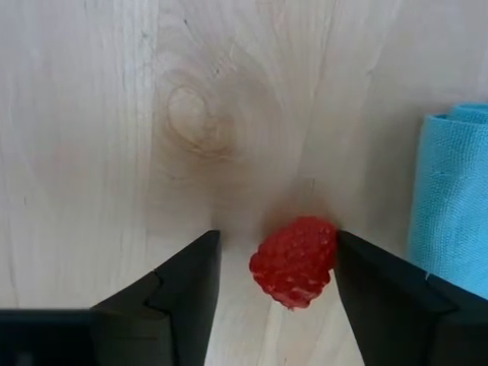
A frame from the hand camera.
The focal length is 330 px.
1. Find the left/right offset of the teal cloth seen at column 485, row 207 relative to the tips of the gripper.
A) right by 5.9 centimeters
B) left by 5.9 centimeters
A)
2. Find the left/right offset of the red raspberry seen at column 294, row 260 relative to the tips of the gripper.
right by 0.7 centimeters
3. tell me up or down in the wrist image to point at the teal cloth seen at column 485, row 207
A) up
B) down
A)
